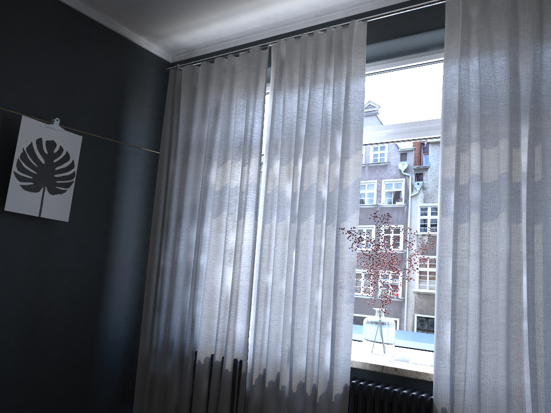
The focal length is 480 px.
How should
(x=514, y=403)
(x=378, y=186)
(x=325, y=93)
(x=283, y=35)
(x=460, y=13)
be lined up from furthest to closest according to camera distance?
1. (x=283, y=35)
2. (x=378, y=186)
3. (x=325, y=93)
4. (x=460, y=13)
5. (x=514, y=403)

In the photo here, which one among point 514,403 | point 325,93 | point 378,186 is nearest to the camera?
point 514,403

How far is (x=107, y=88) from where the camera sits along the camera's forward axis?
3.41 m

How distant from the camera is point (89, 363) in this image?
326 centimetres

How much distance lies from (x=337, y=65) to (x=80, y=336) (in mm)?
2418

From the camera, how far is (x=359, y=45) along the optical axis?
277 cm

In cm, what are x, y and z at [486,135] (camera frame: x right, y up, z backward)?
(100, 38, -227)

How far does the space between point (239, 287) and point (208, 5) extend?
186 centimetres

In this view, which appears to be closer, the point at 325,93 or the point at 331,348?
the point at 331,348

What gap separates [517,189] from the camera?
7.08 feet

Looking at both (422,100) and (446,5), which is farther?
(422,100)

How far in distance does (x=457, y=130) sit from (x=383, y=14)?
85 cm

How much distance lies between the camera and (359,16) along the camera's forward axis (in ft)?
9.88

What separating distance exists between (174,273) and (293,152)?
121 cm

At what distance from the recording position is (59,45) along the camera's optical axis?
10.2 feet

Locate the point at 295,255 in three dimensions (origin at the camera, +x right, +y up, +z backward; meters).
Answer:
(0.11, -0.24, -2.76)

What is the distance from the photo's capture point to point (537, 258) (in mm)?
2073

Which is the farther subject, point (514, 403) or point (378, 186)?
point (378, 186)

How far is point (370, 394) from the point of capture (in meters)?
2.46

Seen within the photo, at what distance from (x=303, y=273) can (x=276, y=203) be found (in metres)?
0.49

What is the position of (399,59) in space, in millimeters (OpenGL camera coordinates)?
(787, 982, -3026)

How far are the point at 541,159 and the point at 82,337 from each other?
293 centimetres

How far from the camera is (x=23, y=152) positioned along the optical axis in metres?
2.80
